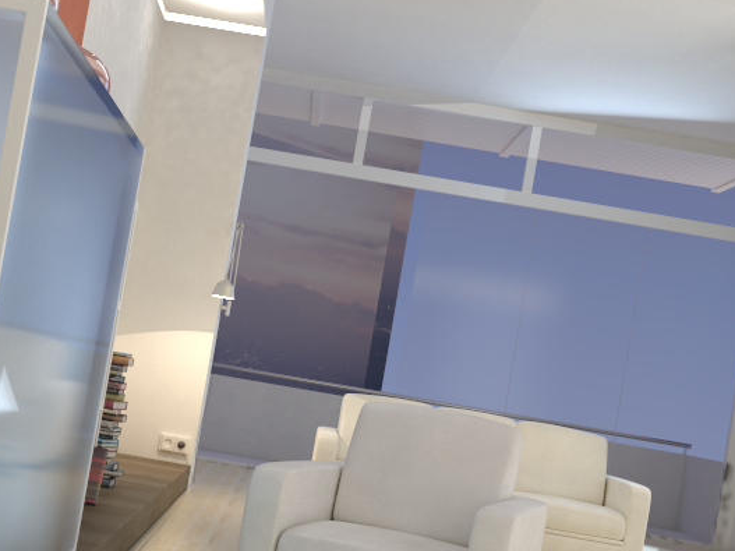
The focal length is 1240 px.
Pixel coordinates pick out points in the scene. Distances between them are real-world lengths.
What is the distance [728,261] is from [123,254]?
8385mm

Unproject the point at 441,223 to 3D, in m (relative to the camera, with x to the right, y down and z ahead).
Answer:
(0.66, -0.46, 11.26)

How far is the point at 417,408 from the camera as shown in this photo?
4781 mm

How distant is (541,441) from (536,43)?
9.55ft

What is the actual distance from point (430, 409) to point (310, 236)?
12.7 metres

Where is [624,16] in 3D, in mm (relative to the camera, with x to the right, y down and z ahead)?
(1672, -1694, 8363)

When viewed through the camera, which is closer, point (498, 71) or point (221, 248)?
point (221, 248)

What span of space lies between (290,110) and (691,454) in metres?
5.03

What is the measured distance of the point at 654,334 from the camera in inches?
445

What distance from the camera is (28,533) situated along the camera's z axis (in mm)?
3173

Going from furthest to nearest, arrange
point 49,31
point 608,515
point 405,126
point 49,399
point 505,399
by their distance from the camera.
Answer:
point 405,126, point 505,399, point 608,515, point 49,399, point 49,31

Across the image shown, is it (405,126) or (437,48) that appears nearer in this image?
(437,48)

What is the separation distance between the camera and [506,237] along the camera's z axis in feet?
37.0

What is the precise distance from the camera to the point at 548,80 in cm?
1019

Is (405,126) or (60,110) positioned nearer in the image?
(60,110)

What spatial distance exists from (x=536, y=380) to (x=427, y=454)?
6.67 m

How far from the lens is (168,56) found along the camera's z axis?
28.2 feet

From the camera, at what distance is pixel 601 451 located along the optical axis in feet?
28.4

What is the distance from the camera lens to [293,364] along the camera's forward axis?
679 inches

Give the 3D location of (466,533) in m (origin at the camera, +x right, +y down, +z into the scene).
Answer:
(0.36, 0.94, 4.51)

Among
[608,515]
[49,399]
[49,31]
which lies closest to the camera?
[49,31]

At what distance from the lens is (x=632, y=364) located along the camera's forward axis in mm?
11258

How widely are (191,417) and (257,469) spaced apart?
428 cm
